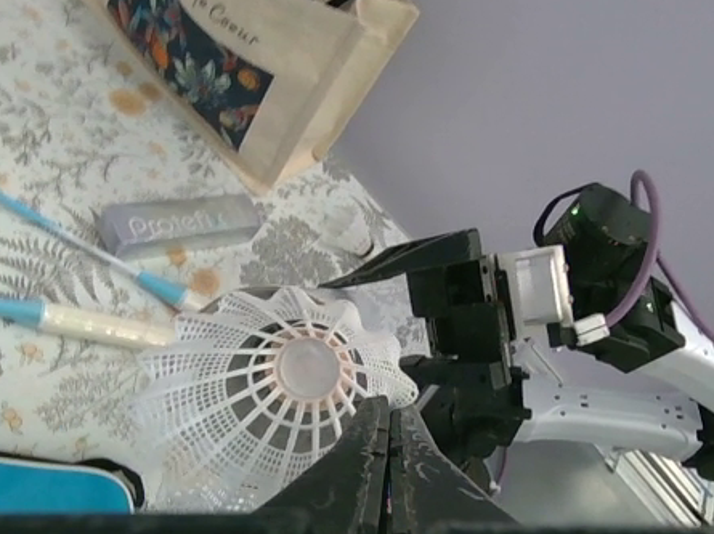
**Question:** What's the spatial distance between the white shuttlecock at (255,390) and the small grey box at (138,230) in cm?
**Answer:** 49 centimetres

